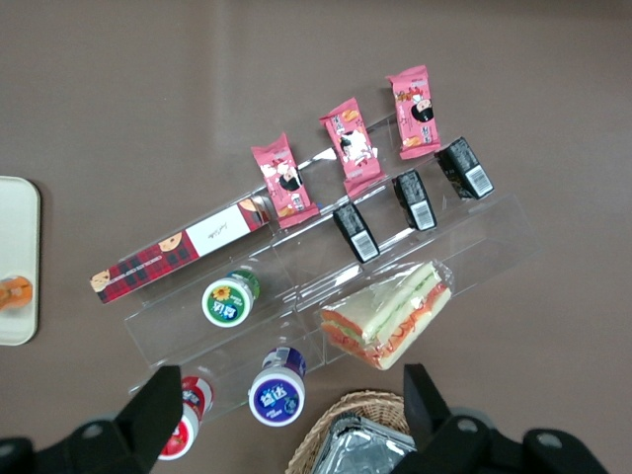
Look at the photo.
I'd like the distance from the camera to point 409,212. 45.3 centimeters
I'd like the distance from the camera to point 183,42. 57.6 centimeters
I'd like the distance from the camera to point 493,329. 60.2 centimeters
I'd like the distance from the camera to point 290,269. 58.7 centimeters
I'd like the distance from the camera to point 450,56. 57.5 centimeters
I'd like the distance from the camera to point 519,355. 60.4 centimeters
